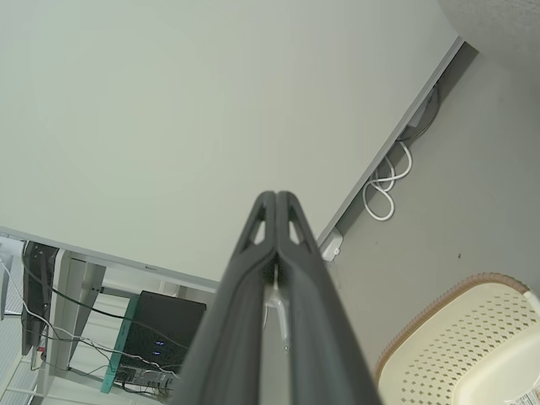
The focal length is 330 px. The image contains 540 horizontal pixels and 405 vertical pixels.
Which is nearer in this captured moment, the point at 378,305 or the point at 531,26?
the point at 531,26

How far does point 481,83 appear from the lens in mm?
657

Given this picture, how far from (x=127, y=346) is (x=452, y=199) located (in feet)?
5.746

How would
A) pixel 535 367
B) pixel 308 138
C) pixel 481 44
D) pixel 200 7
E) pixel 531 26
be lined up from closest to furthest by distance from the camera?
pixel 531 26 → pixel 481 44 → pixel 535 367 → pixel 200 7 → pixel 308 138

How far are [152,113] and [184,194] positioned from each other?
220 mm

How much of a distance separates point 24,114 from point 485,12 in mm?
818

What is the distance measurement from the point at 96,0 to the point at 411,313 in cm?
84.1

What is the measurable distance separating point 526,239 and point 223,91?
23.86 inches

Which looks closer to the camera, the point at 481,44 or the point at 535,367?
the point at 481,44

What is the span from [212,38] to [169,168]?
317 millimetres

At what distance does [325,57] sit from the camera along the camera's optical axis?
0.657 meters

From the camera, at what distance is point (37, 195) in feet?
2.661

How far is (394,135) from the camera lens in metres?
0.774

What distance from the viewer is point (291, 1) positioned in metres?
0.589

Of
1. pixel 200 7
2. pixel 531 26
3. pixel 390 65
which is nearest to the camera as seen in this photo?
pixel 531 26

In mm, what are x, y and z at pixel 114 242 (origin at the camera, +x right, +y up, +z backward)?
(-429, -109, -922)

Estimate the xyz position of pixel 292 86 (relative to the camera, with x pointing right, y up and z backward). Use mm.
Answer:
(48, 247, -688)

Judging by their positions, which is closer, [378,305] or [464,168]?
[464,168]

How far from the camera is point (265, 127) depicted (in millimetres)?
743

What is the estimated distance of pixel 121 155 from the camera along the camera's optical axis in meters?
0.760

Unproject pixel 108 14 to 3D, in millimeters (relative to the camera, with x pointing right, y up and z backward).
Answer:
(-296, 343, -582)

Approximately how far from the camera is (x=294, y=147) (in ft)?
2.553

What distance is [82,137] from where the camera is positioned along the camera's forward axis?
72.8 cm
